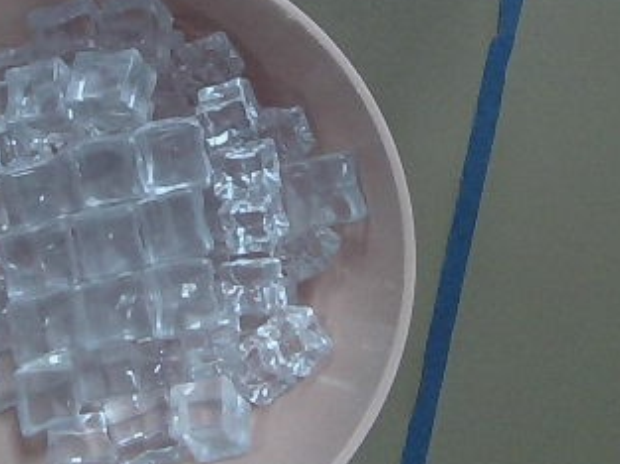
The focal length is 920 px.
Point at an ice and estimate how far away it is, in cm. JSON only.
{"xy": [210, 411], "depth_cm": 32.9}
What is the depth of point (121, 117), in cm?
31.8
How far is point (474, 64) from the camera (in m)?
0.387
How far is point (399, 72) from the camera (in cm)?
38.5
